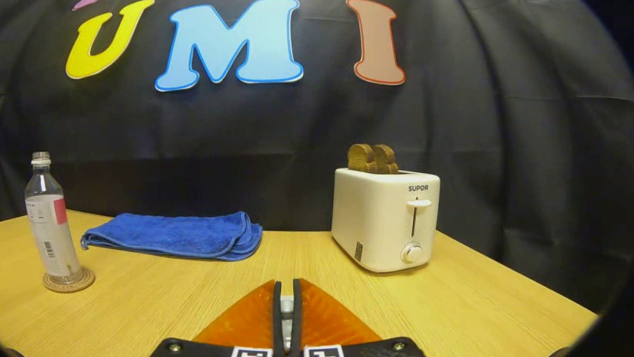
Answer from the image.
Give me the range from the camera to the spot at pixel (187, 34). roughly 0.446 m
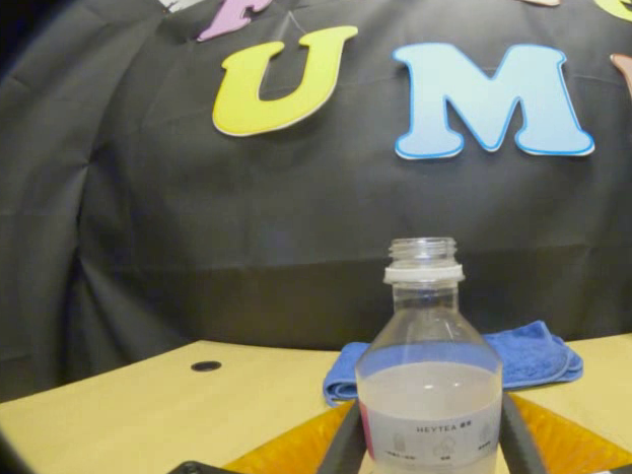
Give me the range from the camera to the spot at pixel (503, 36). roughly 0.523 m
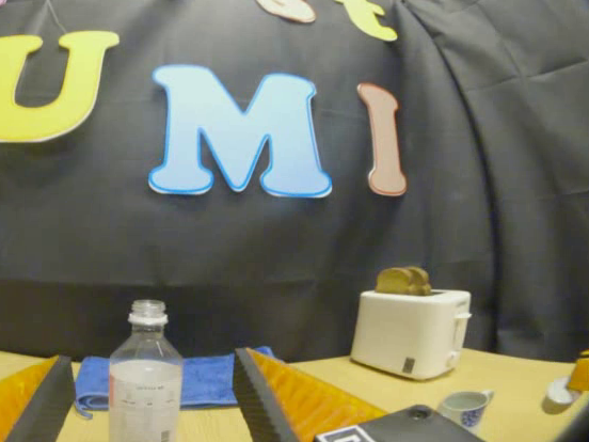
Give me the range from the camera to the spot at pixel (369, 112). roughly 0.876 m
